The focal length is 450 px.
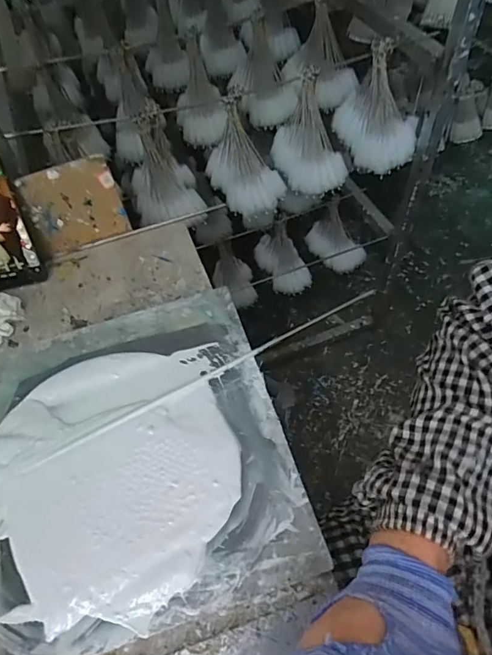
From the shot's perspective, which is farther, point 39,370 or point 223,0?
point 223,0

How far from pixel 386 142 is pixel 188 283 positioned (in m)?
0.531

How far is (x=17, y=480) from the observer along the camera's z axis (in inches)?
17.11

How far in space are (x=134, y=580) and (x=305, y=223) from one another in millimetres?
1101

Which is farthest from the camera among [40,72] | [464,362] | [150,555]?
[40,72]

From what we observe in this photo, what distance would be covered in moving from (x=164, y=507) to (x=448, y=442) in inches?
10.21

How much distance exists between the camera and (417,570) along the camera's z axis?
0.269m

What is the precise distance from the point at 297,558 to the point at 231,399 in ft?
0.568

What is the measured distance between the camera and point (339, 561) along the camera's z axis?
464 mm

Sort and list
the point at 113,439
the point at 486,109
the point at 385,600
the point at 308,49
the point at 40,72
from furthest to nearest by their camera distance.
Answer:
the point at 486,109 > the point at 308,49 > the point at 40,72 > the point at 113,439 > the point at 385,600

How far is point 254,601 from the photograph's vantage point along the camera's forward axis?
1.217 feet

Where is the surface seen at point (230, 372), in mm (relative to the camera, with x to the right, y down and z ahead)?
(-18, 52, 504)

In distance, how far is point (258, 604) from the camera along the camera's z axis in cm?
37.1

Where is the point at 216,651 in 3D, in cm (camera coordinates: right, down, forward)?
(-2.4, 26.6, 34.5)

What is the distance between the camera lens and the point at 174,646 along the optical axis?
0.354 meters

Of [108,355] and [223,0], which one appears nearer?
[108,355]

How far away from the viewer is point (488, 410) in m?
0.332

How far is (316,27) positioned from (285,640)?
1.026m

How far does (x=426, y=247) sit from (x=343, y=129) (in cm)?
67.2

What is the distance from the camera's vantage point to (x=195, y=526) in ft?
1.323

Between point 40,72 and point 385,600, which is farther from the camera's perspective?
point 40,72

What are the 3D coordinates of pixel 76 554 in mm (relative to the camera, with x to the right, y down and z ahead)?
(-156, 209, 393)

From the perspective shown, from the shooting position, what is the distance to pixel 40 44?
1.000m
